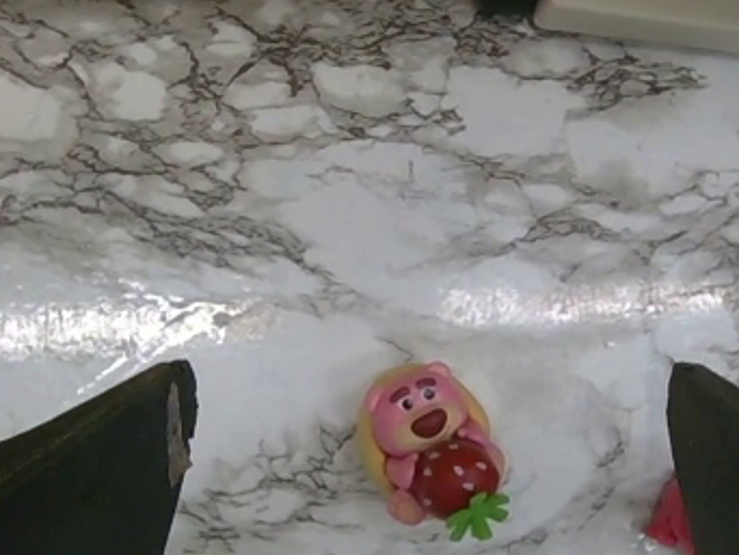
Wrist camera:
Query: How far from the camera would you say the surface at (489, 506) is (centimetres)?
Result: about 29.9 centimetres
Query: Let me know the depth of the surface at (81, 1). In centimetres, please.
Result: about 35.9 centimetres
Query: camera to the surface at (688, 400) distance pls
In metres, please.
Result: about 0.131 metres
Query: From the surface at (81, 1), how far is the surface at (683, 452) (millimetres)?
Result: about 315 millimetres
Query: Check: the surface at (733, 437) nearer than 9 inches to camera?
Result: yes
